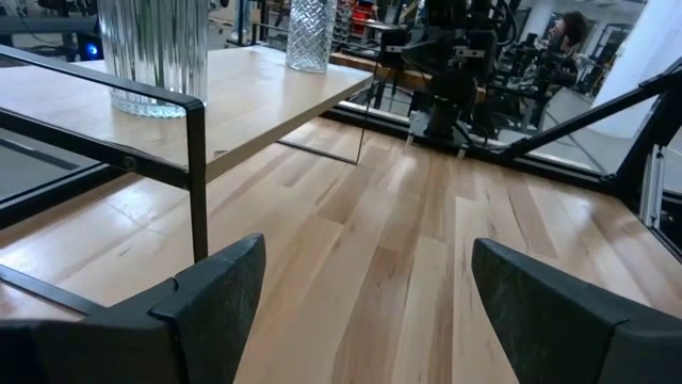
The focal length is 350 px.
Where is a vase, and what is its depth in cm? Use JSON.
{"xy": [313, 46], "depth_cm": 43.9}
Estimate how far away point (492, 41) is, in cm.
48.5
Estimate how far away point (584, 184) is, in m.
0.683
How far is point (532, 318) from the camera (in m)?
0.078
